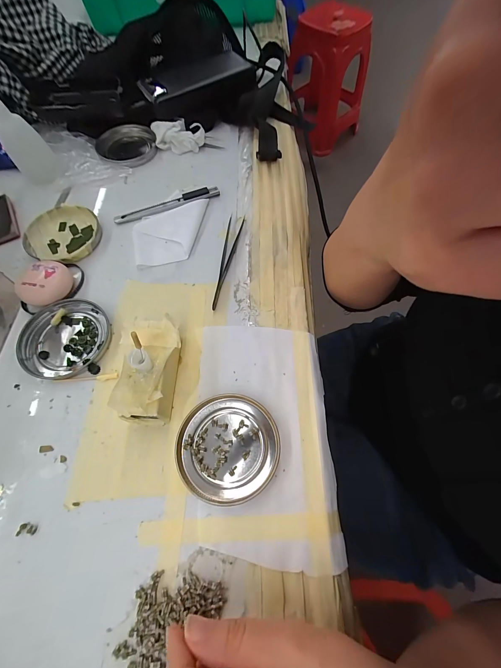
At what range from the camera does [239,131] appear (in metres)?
0.394

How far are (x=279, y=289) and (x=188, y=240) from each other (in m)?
0.116

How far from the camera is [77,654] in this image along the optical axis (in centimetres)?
16.8

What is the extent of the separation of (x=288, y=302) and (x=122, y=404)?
0.172 meters

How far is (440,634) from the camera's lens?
0.573 feet

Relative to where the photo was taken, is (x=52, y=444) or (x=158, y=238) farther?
(x=158, y=238)

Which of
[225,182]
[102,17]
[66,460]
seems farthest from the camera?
[102,17]

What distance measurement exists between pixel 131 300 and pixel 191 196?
0.147m

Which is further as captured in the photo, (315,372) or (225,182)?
(225,182)

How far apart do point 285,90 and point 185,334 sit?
1.389ft

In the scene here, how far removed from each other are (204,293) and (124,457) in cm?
16.4

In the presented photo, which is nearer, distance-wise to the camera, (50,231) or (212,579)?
(212,579)

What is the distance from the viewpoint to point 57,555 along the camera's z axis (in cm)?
19.0

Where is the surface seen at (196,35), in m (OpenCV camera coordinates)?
(-0.080, -0.442, 0.418)

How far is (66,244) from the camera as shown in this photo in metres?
0.312

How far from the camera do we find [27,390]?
24.0cm

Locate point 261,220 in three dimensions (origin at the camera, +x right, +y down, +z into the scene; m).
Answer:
(0.013, -0.129, 0.311)

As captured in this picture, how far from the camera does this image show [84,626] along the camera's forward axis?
0.174 metres

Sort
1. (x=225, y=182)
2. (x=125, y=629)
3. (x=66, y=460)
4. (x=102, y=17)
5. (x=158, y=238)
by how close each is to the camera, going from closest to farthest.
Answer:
(x=125, y=629)
(x=66, y=460)
(x=158, y=238)
(x=225, y=182)
(x=102, y=17)

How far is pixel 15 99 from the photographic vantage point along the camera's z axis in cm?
36.4

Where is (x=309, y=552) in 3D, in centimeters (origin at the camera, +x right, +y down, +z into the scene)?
(4.1, 15.2, 18.2)

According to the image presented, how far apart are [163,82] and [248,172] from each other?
179mm

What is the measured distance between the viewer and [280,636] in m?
0.132
